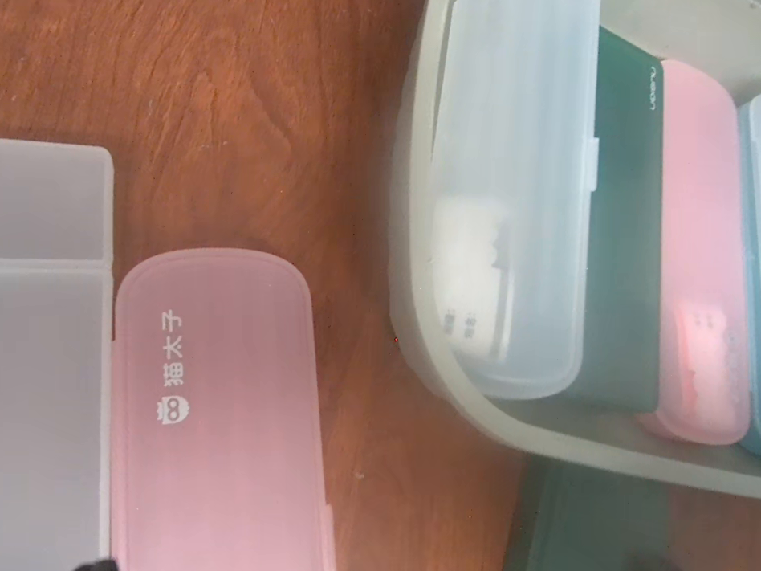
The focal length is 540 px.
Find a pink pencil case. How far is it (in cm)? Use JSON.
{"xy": [220, 512], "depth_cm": 19.5}
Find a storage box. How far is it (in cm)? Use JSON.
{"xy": [674, 4], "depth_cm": 31.8}
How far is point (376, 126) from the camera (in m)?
0.271
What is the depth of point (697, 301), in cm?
30.8
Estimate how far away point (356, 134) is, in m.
0.266
